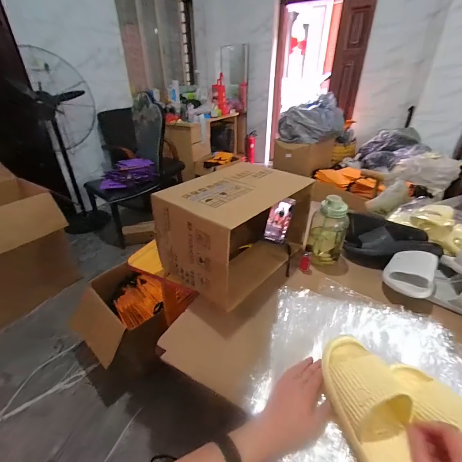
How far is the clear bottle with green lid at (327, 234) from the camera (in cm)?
78.4
